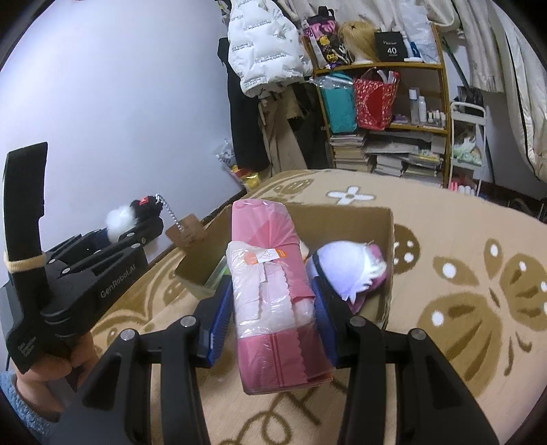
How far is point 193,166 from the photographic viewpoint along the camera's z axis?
1.16 metres

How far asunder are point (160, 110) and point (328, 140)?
970mm

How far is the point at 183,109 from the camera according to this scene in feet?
3.28

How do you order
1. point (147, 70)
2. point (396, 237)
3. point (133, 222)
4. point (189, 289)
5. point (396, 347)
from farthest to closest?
point (147, 70) → point (396, 237) → point (189, 289) → point (133, 222) → point (396, 347)

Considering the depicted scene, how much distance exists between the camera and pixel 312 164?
1205mm

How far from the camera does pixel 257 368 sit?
80 millimetres

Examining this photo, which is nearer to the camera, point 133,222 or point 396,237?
point 133,222

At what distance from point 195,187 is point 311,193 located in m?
0.92

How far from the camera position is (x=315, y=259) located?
0.627 feet

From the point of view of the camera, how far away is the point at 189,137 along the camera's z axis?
1089 mm

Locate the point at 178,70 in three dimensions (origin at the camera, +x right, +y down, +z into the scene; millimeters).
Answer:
(-547, -911, 888)

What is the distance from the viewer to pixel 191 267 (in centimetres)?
26.8

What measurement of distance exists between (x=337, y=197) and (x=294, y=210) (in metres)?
0.22

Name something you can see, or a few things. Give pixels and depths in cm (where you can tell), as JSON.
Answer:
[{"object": "box", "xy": [388, 236]}, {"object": "penguin", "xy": [120, 215]}, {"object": "purple-and-white plush", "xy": [345, 270], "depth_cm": 17.0}, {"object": "pink plastic-wrapped soft pack", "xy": [270, 291], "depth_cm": 10.4}]

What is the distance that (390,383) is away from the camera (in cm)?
15.2

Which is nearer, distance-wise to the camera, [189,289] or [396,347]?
[396,347]

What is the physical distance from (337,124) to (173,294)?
1.04m

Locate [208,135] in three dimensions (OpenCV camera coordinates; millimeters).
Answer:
(-394, -562, 1161)
